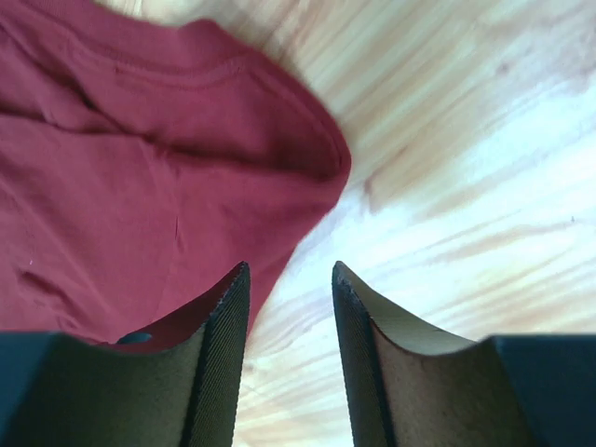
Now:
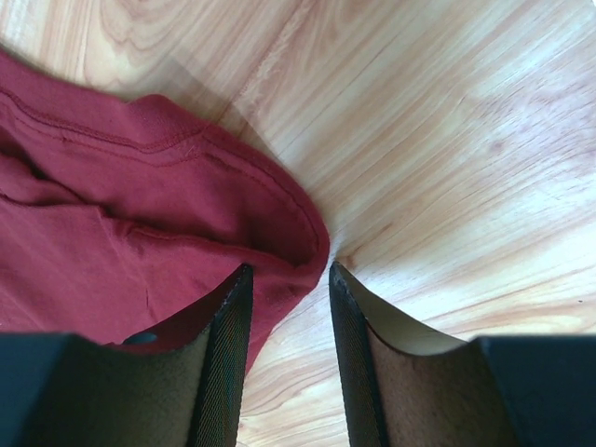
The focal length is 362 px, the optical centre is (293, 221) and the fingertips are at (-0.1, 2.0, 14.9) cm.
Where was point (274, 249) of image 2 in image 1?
[300, 167]
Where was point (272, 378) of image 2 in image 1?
[285, 313]
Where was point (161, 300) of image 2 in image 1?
[189, 228]
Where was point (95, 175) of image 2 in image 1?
[141, 105]
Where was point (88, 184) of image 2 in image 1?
[134, 114]
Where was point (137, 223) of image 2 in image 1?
[175, 150]
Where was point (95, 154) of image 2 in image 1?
[144, 83]
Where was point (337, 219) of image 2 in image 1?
[359, 142]
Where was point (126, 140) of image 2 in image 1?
[173, 68]
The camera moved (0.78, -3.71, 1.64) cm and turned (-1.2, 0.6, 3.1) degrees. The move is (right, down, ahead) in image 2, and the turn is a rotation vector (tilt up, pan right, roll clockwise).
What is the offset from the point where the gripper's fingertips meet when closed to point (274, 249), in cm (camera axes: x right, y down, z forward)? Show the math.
Same point in image 1: (300, 167)
Lens distortion: small
With the camera's turn undone = (300, 167) rotated by (1.2, -0.6, -3.1) degrees = (293, 159)
Shift in y = 159 - 249 = -90 px
Pixels from centre = 159 - 221 = -62 px
Depth = (focal length * move down - pixels from centre * move ahead) / shift = (362 * (-3.71) - (-62) * 1.64) / (-90) = (-1343.02 - (-101.68)) / (-90) = -1241.34 / (-90) = 13.8 cm
Right of the camera = (x - centre x) * depth / focal length = (274 - 293) * 13.8 / 362 = -0.7 cm
Down from the camera = (y - centre y) * depth / focal length = (249 - 221) * 13.8 / 362 = 1.1 cm
Offset = (right, down, depth) - fingertips = (-0.7, 1.1, 13.8) - (-0.1, 2.0, 14.9) = (-0.6, -0.9, -1.1) cm
Between the fingers? maybe
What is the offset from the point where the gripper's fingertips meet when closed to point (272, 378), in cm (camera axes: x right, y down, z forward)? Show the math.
Same point in image 1: (285, 313)
Lens distortion: small
With the camera's turn undone = (285, 313) rotated by (1.2, -0.6, -3.1) degrees = (286, 305)
Shift in y = 305 - 378 = -73 px
Pixels from centre = 305 - 221 = 84 px
Depth = (focal length * move down - pixels from centre * move ahead) / shift = (362 * (-3.71) - 84 * 1.64) / (-73) = (-1343.02 - 137.76) / (-73) = -1480.78 / (-73) = 20.3 cm
Right of the camera = (x - centre x) * depth / focal length = (272 - 293) * 20.3 / 362 = -1.2 cm
Down from the camera = (y - centre y) * depth / focal length = (378 - 221) * 20.3 / 362 = 8.8 cm
Offset = (right, down, depth) - fingertips = (-1.2, 8.8, 20.3) - (-0.1, 2.0, 14.9) = (-1.1, 6.8, 5.4) cm
Between the fingers? no
